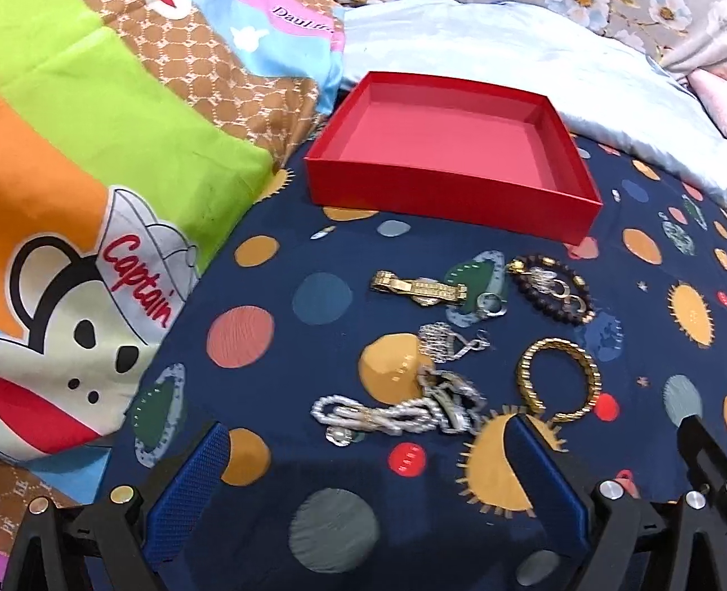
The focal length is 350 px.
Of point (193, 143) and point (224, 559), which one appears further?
point (193, 143)

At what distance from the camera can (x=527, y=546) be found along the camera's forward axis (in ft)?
0.451

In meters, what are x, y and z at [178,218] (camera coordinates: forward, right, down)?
(0.226, -0.136, -0.059)

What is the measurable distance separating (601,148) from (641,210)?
5.18 inches

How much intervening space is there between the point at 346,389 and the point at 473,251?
0.471ft

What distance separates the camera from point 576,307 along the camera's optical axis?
0.223 m

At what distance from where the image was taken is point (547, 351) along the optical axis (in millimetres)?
208

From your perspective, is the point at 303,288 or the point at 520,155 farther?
the point at 520,155

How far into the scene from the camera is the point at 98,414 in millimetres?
177

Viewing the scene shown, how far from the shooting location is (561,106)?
1.198 ft

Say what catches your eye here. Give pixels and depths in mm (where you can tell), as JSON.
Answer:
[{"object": "gold bangle", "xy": [560, 378]}, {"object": "dark bead bracelet", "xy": [553, 290]}, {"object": "pearl-and-silver chain", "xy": [398, 409]}, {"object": "gold watch band", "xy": [418, 288]}, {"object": "cartoon monkey quilt", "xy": [54, 223]}, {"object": "navy planet-print cloth", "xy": [342, 528], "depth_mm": 153}]

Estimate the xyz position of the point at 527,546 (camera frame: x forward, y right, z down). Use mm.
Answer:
(138, 91, 136)

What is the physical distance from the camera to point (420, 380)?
7.67 inches

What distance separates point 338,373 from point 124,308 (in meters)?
0.163

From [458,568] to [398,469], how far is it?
0.221ft

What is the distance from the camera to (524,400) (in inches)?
7.49

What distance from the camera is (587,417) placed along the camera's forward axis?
179 mm

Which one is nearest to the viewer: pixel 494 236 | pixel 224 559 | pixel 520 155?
pixel 224 559
